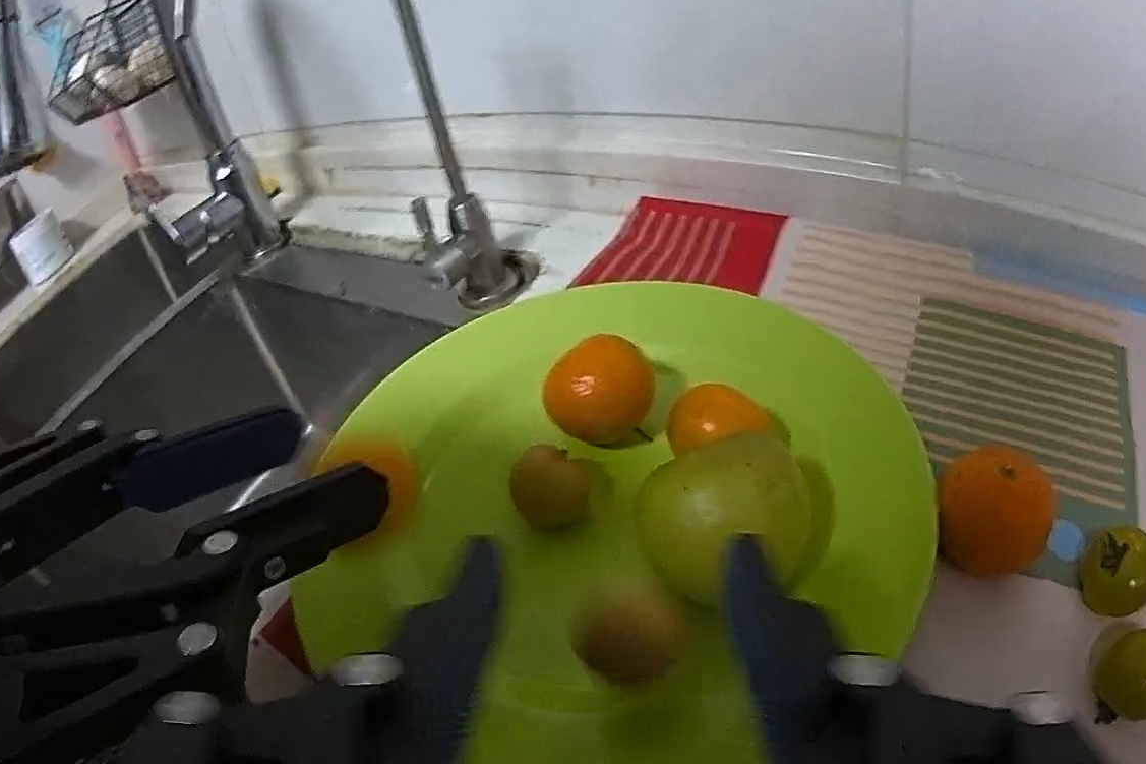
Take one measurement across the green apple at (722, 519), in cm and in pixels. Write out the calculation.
True size ≈ 5.0 cm
Edge pixels: (639, 543), (812, 495)
Size in the image = √((812 - 639)² + (543 - 495)²) = 180 px
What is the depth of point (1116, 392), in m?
0.21
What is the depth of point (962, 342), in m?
0.25
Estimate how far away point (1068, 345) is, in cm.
23.0
